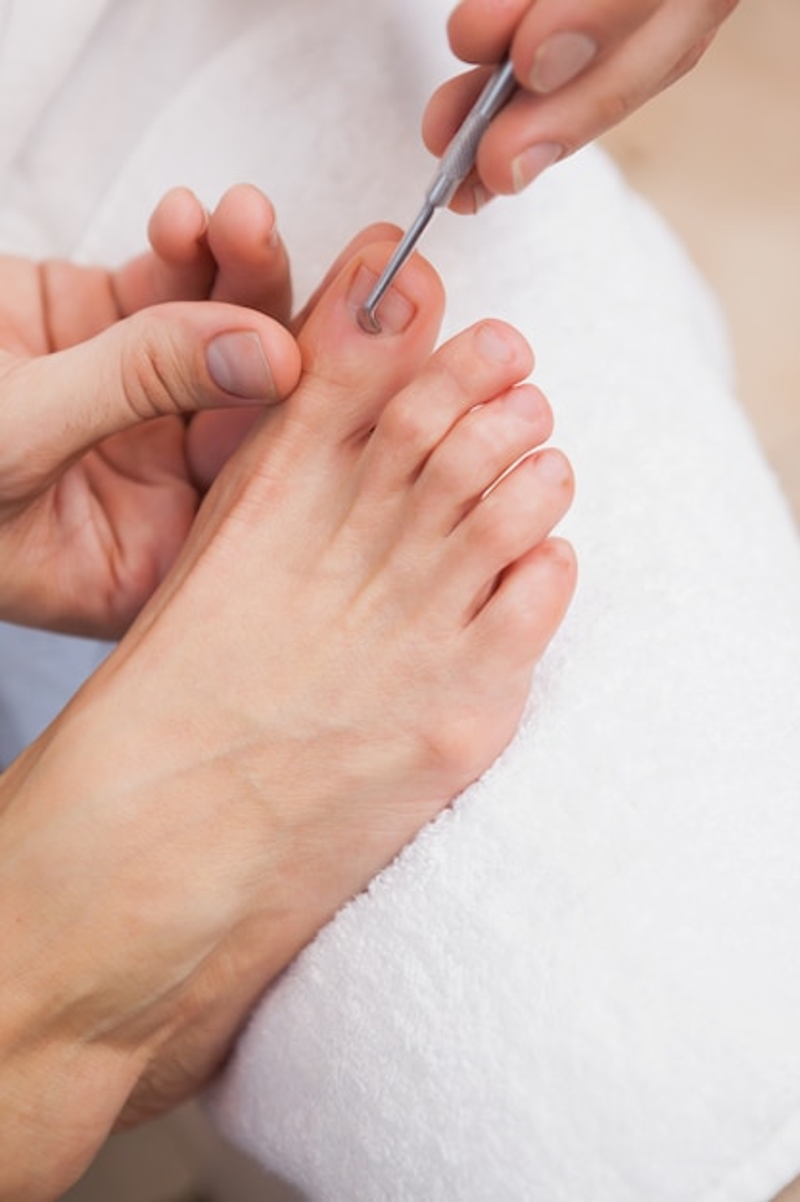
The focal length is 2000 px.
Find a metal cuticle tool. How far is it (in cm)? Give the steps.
Location: (444, 183)
Opposite edges: (361, 327), (511, 64)
Apparent size = √((511 - 361)² + (327 - 64)²) = 303 px
Physical size ≈ 6.5 cm
Depth = focal length × physical size / apparent size = 2000 × 6.5 / 303 = 42.9 cm
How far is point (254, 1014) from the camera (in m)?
0.507
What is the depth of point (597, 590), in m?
0.492
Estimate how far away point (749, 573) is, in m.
0.494
